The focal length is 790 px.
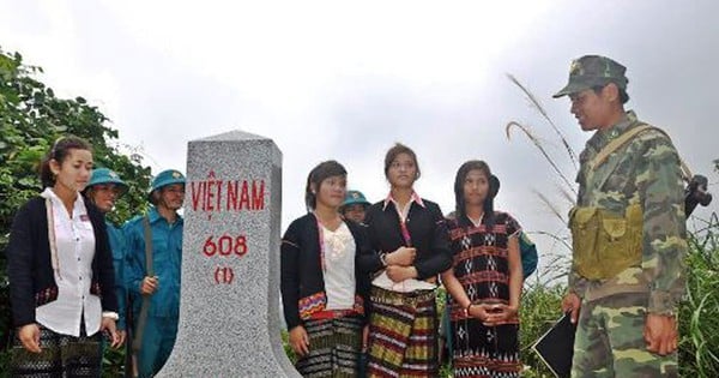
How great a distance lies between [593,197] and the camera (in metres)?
3.55

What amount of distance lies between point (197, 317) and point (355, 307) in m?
0.88

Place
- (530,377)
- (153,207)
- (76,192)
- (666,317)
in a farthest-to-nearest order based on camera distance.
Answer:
(530,377) > (153,207) > (76,192) > (666,317)

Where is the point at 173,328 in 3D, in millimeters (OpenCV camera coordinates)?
(-1106, 825, 4691)

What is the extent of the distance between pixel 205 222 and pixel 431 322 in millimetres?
1396

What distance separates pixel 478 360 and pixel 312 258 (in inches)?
42.6

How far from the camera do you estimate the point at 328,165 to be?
4.65m

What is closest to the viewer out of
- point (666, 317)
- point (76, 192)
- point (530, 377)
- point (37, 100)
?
point (666, 317)

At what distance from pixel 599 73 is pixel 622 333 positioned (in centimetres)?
115

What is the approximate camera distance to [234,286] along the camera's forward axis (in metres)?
4.43

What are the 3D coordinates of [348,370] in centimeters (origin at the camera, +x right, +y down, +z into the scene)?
(-6, 98, 429)

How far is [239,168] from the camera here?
4504mm

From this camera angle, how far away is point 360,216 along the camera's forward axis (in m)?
5.42

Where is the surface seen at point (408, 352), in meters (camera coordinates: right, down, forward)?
(0.27, 0.89, 4.33)

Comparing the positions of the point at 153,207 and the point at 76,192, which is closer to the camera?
the point at 76,192

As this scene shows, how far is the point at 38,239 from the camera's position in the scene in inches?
154

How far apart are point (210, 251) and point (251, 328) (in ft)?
1.61

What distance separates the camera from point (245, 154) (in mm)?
4512

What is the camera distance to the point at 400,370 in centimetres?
429

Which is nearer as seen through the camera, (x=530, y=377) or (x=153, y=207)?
(x=153, y=207)

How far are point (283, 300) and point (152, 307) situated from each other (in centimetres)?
79

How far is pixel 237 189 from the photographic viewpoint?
449 centimetres
